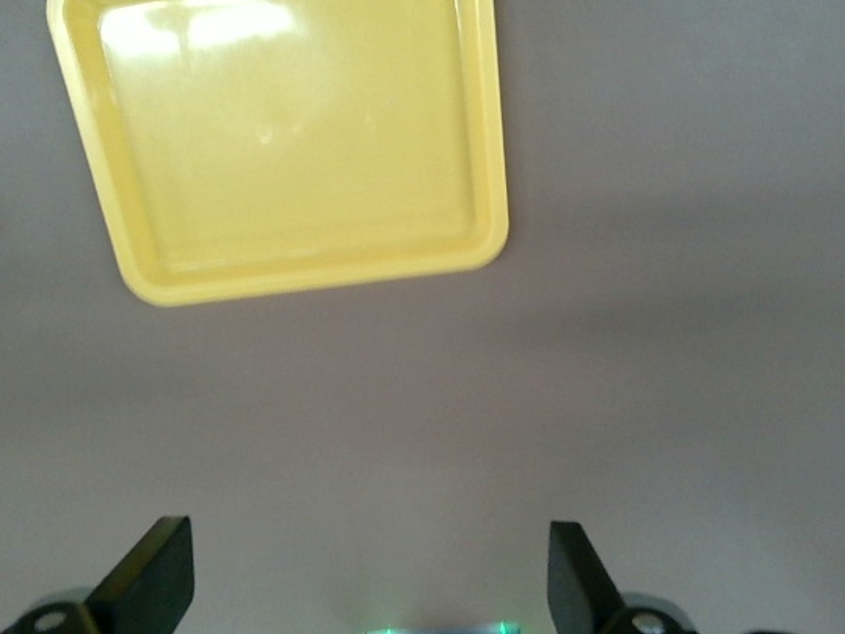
side offset the yellow tray located at 284,98: 3.7 in to the left
the yellow tray located at 284,98 distance along gripper axis: 14.3 in
